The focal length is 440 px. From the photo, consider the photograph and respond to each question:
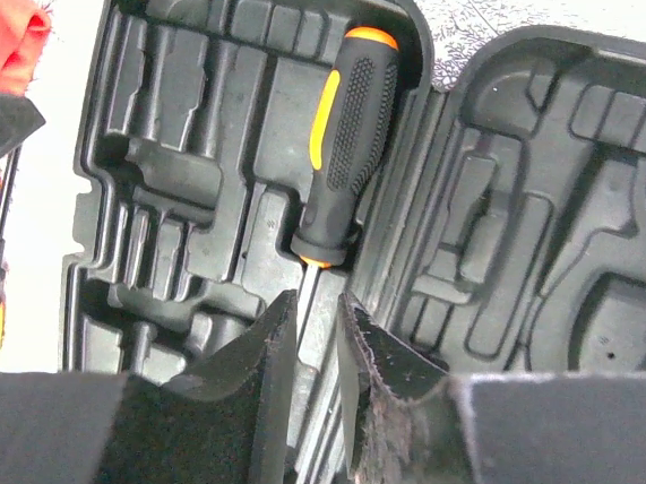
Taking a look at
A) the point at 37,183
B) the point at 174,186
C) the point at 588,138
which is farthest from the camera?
the point at 37,183

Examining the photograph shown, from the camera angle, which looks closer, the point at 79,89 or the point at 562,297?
the point at 562,297

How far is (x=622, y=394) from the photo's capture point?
3.3 cm

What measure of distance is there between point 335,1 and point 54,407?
0.605 ft

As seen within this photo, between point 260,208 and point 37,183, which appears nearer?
point 260,208

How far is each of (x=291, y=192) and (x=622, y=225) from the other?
0.453 feet

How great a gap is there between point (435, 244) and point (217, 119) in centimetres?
11.3

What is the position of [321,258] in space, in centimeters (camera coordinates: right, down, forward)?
(-0.1, 0.7, 19.3)

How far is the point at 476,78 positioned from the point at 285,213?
96 millimetres

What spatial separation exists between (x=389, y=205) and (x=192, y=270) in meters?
0.10

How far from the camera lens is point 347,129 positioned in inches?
7.05

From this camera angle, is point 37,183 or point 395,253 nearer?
point 395,253

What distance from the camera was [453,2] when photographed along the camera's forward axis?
18.9 cm

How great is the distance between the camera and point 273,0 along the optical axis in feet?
0.62

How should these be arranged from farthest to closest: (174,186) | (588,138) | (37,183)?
(37,183) > (174,186) > (588,138)

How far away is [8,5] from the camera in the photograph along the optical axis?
0.21 m

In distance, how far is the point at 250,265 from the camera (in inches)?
8.15

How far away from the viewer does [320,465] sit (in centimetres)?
22.3

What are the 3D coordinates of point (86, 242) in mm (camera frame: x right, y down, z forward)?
(-116, 0, 216)

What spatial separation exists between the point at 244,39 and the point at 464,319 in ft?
0.53

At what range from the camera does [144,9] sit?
19.5 cm

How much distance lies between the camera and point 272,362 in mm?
86

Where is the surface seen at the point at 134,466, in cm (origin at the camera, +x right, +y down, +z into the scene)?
(-1.3, 1.5, 3.0)
